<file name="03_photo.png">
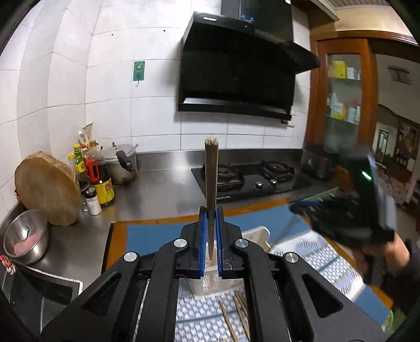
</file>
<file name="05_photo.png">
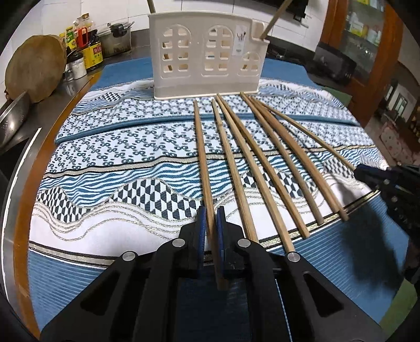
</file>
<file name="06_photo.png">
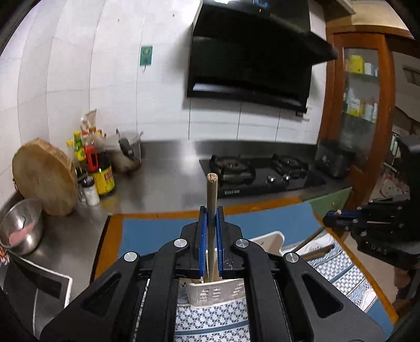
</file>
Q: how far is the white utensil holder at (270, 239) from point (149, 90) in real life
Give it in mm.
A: 936 millimeters
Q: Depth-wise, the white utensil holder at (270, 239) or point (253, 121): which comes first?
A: The white utensil holder at (270, 239)
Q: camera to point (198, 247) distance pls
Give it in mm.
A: 79 millimeters
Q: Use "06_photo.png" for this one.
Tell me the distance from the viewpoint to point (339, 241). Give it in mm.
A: 398 millimeters
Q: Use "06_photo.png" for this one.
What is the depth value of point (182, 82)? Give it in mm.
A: 842 millimeters
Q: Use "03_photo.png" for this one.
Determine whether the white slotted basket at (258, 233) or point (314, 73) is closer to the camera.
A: The white slotted basket at (258, 233)
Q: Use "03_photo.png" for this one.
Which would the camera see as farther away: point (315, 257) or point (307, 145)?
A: Point (307, 145)
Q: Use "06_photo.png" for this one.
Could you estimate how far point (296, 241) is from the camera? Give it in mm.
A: 423 millimeters
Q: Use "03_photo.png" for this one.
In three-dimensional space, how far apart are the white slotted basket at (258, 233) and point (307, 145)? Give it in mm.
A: 1056 millimeters
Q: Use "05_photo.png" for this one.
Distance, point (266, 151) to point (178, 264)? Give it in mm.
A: 162 millimeters
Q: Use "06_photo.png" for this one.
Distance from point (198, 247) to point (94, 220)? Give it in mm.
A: 580 millimeters
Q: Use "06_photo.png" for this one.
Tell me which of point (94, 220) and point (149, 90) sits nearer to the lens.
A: Point (94, 220)
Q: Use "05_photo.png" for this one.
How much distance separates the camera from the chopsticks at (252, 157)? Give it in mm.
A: 169 millimeters
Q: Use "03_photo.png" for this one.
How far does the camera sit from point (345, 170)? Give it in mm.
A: 999 millimeters
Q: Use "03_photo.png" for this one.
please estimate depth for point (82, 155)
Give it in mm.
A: 625 millimeters
